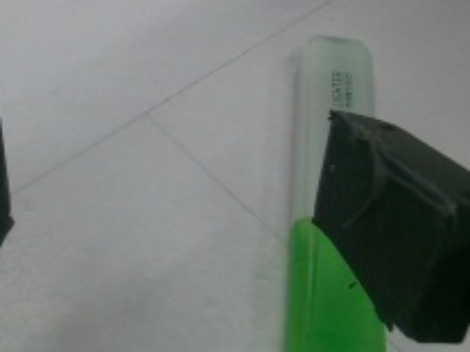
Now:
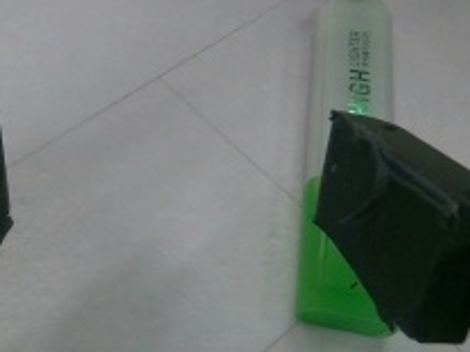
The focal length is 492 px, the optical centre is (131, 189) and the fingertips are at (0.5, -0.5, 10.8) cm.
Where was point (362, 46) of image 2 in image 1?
[345, 87]
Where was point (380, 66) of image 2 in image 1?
[363, 107]
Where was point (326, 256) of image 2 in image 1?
[314, 299]
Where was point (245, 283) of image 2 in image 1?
[233, 324]
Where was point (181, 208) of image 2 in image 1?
[169, 248]
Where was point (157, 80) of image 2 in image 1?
[143, 116]
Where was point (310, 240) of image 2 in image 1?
[297, 282]
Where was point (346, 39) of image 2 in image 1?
[329, 80]
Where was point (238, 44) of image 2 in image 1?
[223, 81]
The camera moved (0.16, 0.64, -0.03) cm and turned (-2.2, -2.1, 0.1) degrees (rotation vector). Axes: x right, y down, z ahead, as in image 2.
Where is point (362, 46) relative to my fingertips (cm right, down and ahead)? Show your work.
Match in image 1: (345, 87)
Lens distortion: small
With the camera's turn undone = (345, 87) rotated by (2.2, 2.1, -0.1) degrees = (369, 65)
Shift in y = 65 - 46 = 19 px
Pixels from centre = 65 - 189 = -124 px
Depth = (focal length * move down - pixels from centre * move ahead) / shift = (492 * 0.64 - (-124) * (-0.03)) / 19 = (314.88 - 3.72) / 19 = 311.16 / 19 = 16.4 cm
Right of the camera = (x - centre x) * depth / focal length = (362 - 131) * 16.4 / 492 = 7.7 cm
Down from the camera = (y - centre y) * depth / focal length = (46 - 189) * 16.4 / 492 = -4.8 cm
From the fingertips = (right, down, depth) - fingertips = (7.7, -4.8, 16.4) - (0.5, -0.5, 10.8) = (7.2, -4.3, 5.6) cm
If I closed now, would that point be between the fingertips? no
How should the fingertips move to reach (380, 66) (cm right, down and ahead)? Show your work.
Match in image 1: (363, 107)
Lens distortion: small
With the camera's turn undone = (363, 107) rotated by (2.2, 2.1, -0.1) degrees = (387, 85)
Shift in y = 85 - 66 = 19 px
Pixels from centre = 85 - 189 = -104 px
Depth = (focal length * move down - pixels from centre * move ahead) / shift = (492 * 0.64 - (-104) * (-0.03)) / 19 = (314.88 - 3.12) / 19 = 311.76 / 19 = 16.4 cm
Right of the camera = (x - centre x) * depth / focal length = (380 - 131) * 16.4 / 492 = 8.3 cm
Down from the camera = (y - centre y) * depth / focal length = (66 - 189) * 16.4 / 492 = -4.1 cm
From the fingertips = (right, down, depth) - fingertips = (8.3, -4.1, 16.4) - (0.5, -0.5, 10.8) = (7.8, -3.6, 5.6) cm
If I closed now, would that point be between the fingertips? no
